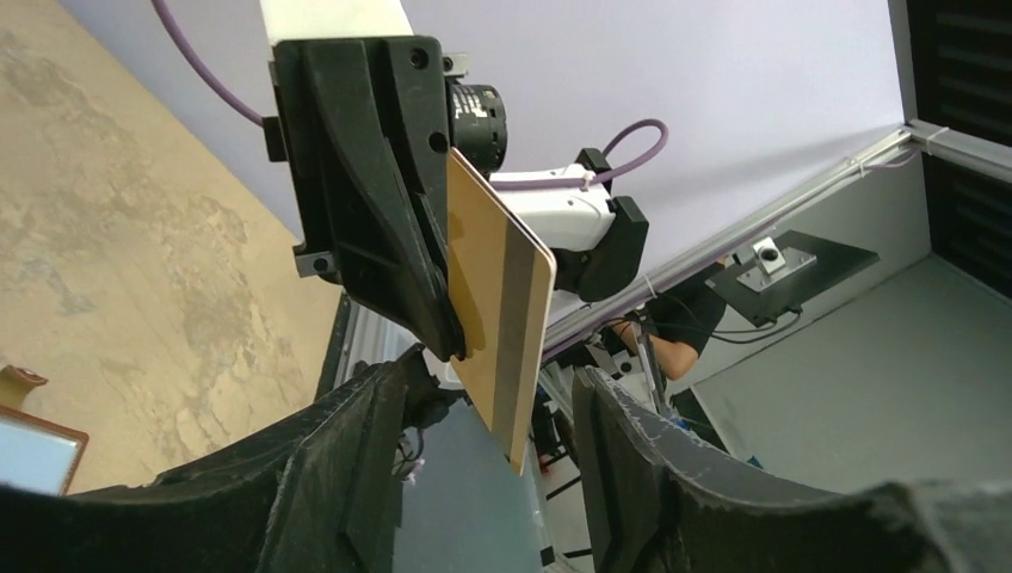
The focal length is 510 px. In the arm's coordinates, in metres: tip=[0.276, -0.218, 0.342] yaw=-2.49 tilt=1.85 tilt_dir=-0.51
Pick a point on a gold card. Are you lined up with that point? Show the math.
Gold card: pixel (500, 257)
Going straight down, the gripper lands at: (486, 375)
Gap right in the picture ≈ -0.028 m, after correcting for the viewing angle (in raw pixels, the point is right of the landing spot)
Gap up in the picture ≈ -0.009 m, after correcting for the viewing angle (in raw pixels, the point is above the landing spot)
Picture right, in the arm's axes = (cos(yaw), sin(yaw)) = (cos(-2.49), sin(-2.49)) = (-0.795, -0.606)
Picture up, in the arm's axes = (-sin(yaw), cos(yaw)) = (0.606, -0.795)
Move = gap right × picture right + gap up × picture up = -0.028 × (-0.795, -0.606) + (-0.009) × (0.606, -0.795) = (0.017, 0.024) m
New position = tip + move = (0.276, -0.218) + (0.017, 0.024) = (0.293, -0.194) m
Distance to move = √(0.017² + 0.024²) = 0.029 m
Lined up (within 0.02 m)? 0.029 ≥ 0.02, so no
